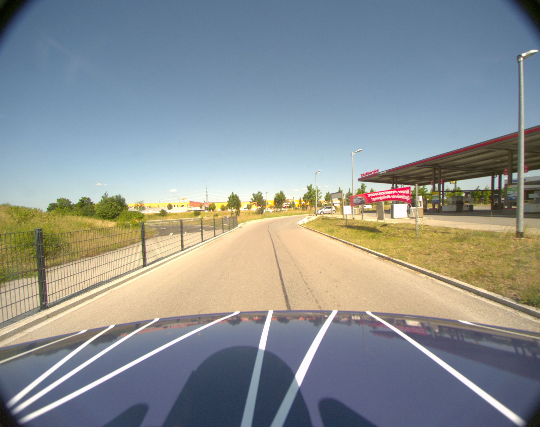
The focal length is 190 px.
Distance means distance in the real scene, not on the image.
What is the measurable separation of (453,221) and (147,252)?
2033 cm

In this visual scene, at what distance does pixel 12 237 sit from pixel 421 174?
41350 mm

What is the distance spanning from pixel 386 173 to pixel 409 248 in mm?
25509

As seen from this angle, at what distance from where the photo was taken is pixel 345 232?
468 inches

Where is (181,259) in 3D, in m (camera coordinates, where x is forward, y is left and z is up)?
(7.38, 3.43, -1.81)

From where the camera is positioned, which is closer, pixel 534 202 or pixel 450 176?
pixel 534 202

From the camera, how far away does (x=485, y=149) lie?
16101 millimetres

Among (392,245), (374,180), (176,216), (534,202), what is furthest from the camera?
(176,216)

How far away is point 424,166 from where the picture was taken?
22.8 m

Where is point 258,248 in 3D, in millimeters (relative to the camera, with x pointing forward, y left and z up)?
(9104, 537, -1680)

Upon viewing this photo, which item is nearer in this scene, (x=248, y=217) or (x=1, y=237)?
(x=1, y=237)

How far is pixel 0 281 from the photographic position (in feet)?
20.4

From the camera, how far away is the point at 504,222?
485 inches

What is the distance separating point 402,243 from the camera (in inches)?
294

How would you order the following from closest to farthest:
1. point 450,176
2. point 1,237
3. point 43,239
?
1. point 43,239
2. point 1,237
3. point 450,176

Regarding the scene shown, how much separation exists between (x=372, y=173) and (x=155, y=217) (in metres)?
80.0

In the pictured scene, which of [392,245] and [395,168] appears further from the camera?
[395,168]

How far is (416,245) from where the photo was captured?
6.88 metres

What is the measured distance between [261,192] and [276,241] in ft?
123

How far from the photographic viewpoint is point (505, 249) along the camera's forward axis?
4.95 metres

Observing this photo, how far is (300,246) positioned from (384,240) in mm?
3686

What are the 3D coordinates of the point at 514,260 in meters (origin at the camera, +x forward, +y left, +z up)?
(4.40, -5.73, -1.10)

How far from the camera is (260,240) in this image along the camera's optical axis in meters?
11.6
